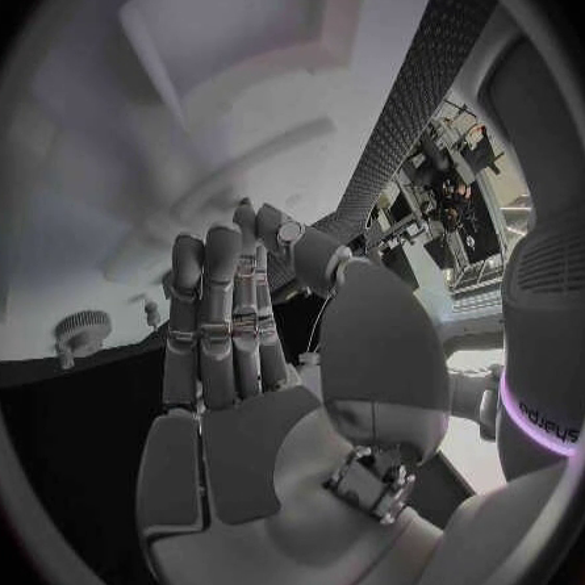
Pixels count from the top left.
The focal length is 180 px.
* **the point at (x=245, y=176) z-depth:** 96 mm.
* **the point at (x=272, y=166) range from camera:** 101 mm.
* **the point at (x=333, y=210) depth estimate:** 255 mm.
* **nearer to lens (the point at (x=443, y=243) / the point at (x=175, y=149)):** The point at (x=175, y=149).
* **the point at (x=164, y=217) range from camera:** 87 mm.
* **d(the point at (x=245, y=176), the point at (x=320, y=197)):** 115 mm.
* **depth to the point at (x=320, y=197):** 189 mm.
